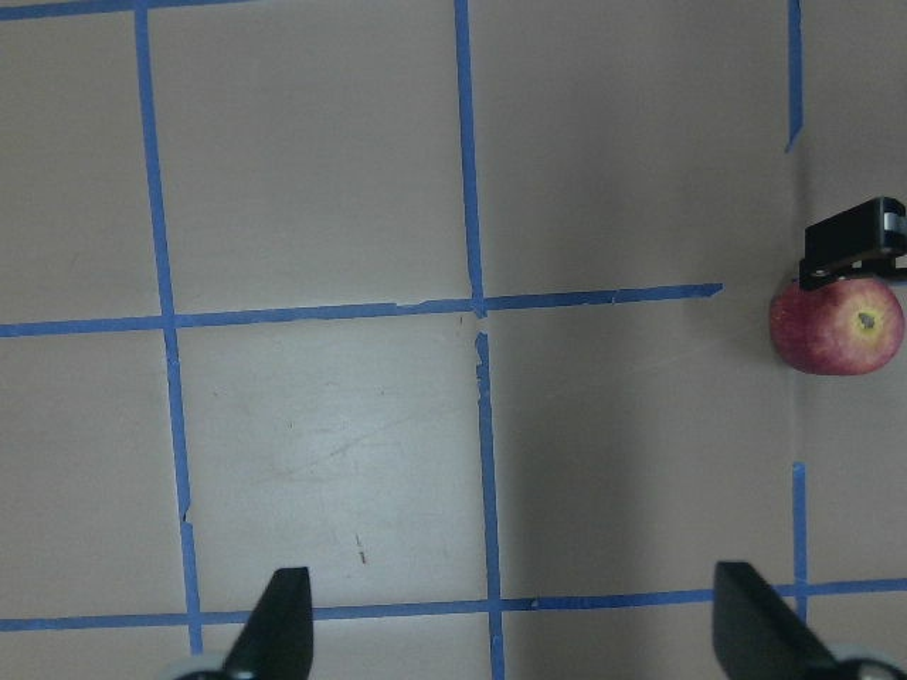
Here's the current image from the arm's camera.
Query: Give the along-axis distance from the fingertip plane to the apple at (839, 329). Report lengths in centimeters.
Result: 28.3
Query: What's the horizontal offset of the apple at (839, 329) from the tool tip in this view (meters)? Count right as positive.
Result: 0.239
